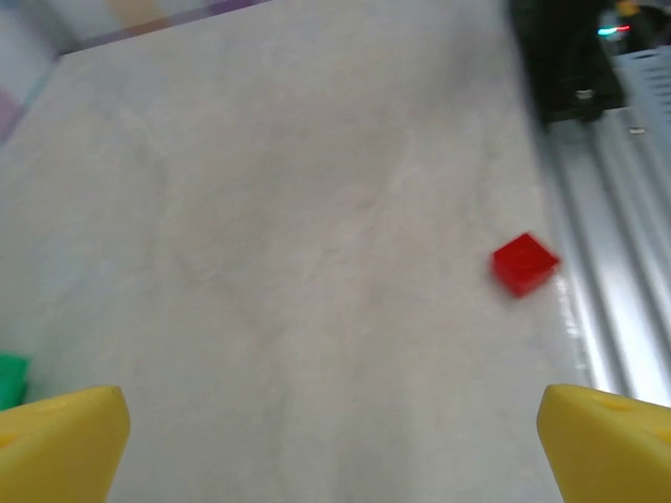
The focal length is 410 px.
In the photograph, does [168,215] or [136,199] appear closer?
[168,215]

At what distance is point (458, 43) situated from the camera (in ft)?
1.485

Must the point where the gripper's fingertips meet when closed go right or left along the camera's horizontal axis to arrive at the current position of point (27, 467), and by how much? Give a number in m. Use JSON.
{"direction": "left", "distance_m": 0.048}

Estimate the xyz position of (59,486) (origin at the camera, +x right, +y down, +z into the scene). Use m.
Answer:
(-0.047, 0.041, 0.072)

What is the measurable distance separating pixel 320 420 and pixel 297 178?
229 mm

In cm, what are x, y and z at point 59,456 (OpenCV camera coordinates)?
(-4.7, 3.6, 7.1)

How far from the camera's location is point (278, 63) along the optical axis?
52.7 centimetres

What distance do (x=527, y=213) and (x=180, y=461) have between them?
31.8cm

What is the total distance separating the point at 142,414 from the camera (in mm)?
318

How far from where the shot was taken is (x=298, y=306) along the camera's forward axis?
332 millimetres

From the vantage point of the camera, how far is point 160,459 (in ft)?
0.969

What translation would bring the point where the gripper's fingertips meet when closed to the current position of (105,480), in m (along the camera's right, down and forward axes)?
(-0.048, 0.013, -0.008)

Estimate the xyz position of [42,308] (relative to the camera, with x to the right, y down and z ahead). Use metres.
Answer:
(-0.288, 0.056, 0.409)

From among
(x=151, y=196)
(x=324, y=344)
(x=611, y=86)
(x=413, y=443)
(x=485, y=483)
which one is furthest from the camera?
(x=151, y=196)

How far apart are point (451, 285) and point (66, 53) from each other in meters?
0.856

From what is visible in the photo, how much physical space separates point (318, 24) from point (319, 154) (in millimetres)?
248

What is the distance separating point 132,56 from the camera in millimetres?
655

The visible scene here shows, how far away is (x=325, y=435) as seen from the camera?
274 millimetres

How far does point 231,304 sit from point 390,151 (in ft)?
0.672

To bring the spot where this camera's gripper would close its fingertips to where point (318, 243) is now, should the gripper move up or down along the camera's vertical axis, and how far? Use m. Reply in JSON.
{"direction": "up", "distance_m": 0.043}

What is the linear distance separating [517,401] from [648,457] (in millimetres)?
212

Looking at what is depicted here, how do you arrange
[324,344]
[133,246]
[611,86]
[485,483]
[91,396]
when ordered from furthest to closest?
[133,246] > [611,86] > [324,344] > [485,483] > [91,396]

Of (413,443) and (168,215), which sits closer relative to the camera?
(413,443)

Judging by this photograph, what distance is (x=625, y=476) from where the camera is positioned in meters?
0.068

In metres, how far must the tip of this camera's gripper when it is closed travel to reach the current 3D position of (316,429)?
0.204

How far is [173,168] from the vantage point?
1.546 feet

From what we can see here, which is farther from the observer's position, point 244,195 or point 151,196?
point 151,196
